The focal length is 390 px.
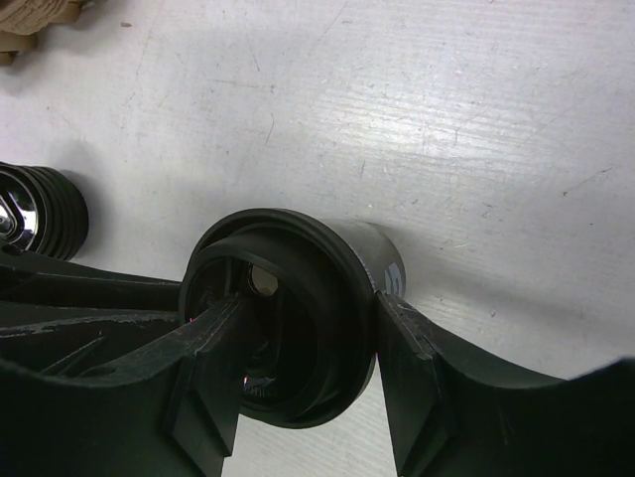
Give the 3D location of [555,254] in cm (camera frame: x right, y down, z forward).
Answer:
(11.6, 0.9, 18.8)

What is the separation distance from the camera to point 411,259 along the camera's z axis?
220 millimetres

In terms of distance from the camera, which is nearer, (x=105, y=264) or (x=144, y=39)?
(x=144, y=39)

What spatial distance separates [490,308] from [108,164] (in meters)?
0.310

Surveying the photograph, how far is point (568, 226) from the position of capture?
184mm

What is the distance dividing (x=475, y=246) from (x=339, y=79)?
121mm

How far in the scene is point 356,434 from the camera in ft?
0.817

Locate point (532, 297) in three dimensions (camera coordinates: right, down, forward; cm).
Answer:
(10.9, 3.0, 19.4)

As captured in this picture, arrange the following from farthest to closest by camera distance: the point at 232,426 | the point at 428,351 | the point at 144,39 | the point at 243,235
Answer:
the point at 144,39 → the point at 243,235 → the point at 232,426 → the point at 428,351

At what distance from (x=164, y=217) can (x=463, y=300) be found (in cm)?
22.6

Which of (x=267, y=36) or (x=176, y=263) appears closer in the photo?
(x=267, y=36)

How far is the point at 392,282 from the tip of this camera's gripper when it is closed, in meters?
0.059

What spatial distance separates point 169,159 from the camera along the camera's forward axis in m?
0.296

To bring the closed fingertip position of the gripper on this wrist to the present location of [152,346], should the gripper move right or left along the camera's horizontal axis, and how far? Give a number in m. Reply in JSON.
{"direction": "left", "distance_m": 0.036}

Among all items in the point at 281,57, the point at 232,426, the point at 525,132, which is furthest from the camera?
the point at 281,57

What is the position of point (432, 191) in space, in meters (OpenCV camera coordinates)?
(0.063, -0.025, 0.211)

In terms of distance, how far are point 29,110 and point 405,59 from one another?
36.3cm

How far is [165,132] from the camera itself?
0.965ft

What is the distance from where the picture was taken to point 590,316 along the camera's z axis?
0.184 meters

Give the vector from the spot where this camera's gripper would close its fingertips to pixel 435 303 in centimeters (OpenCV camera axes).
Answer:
(7.0, 1.8, 6.8)

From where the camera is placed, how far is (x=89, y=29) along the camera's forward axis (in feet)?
1.045

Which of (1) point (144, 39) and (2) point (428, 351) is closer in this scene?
(2) point (428, 351)

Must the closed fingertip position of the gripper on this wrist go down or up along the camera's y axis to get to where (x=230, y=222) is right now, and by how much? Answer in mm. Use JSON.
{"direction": "up", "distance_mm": 25}

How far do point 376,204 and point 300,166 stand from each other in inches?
2.17

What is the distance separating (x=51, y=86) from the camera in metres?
0.351

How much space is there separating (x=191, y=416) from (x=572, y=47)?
21.0 cm

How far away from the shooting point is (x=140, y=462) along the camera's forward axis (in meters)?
0.061
